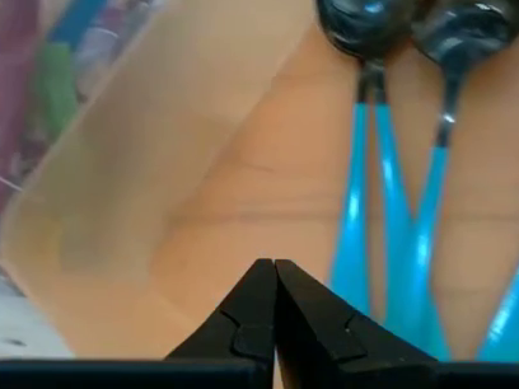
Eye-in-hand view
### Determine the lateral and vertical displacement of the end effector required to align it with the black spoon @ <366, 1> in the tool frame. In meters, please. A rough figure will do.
It's 0.04 meters right and 0.08 meters up in the gripper's frame.

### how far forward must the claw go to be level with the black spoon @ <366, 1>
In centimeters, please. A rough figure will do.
It's 9 centimeters.

